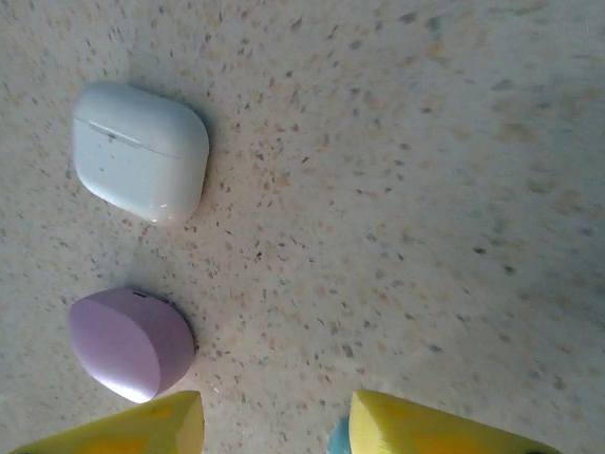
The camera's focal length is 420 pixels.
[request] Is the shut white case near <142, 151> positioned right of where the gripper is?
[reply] no
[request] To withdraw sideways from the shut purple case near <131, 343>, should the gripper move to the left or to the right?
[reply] right
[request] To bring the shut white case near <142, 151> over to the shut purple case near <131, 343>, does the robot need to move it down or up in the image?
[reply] down
